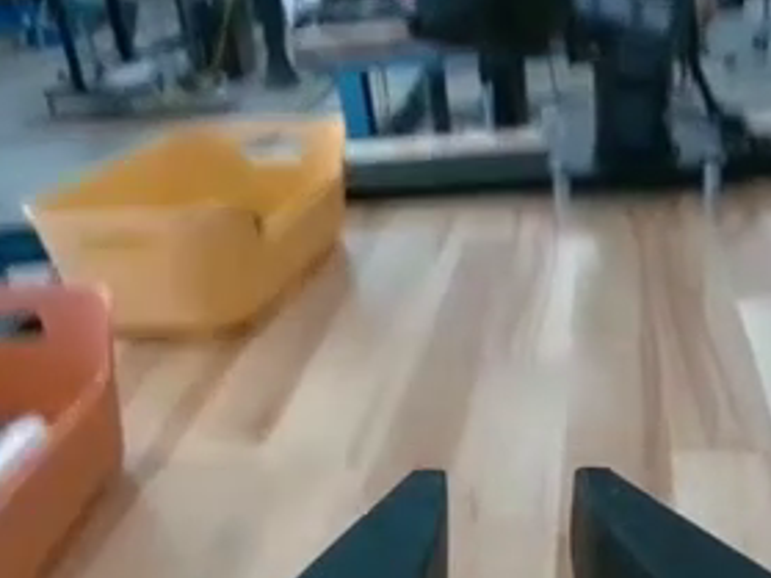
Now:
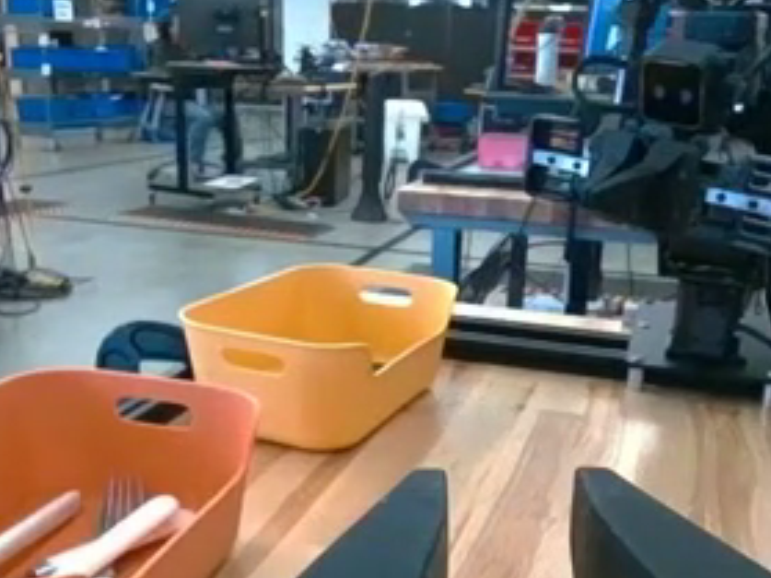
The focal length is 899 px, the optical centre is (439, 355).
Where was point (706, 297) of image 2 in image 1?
[625, 83]
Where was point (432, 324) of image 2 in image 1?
[325, 168]
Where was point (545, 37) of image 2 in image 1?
out of view
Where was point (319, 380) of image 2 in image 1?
[197, 253]
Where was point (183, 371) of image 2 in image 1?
[50, 272]
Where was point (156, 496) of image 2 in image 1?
[17, 420]
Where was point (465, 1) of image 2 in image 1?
out of view
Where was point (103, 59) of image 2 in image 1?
out of view
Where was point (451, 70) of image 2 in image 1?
out of view
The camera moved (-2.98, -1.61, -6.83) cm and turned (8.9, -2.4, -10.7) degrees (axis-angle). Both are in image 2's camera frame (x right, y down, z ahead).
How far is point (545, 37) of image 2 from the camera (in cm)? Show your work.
Same point in image 1: out of view, so can't triangulate
Estimated depth: about 323.9 cm
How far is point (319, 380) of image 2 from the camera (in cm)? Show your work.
Same point in image 1: (197, 253)
Lens distortion: small
With the camera's turn undone = (197, 253) rotated by (-8.9, 2.4, 10.7) degrees = (249, 354)
Shift in x = 249 - 319 = -70 px
Pixels from centre = 249 - 439 = -190 px
Depth = (focal length * move right - pixels from centre * move ahead) / shift = (899 * (-2.98) - (-190) * (-6.83)) / (-70) = (-2679.02 - 1297.7) / (-70) = -3976.72 / (-70) = 56.8 cm
